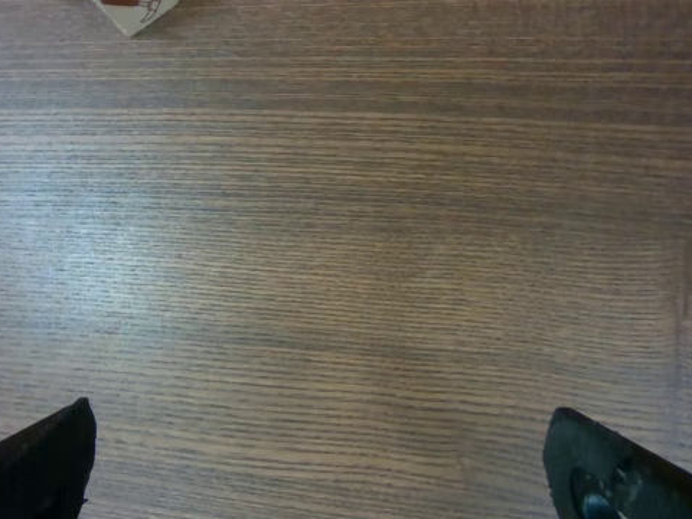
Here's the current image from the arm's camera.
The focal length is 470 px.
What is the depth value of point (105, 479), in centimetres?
About 18.9 cm from the camera.
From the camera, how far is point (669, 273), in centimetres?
Around 18.3 cm.
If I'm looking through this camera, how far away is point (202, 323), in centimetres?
19.2 cm or so.
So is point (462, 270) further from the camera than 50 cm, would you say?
No.
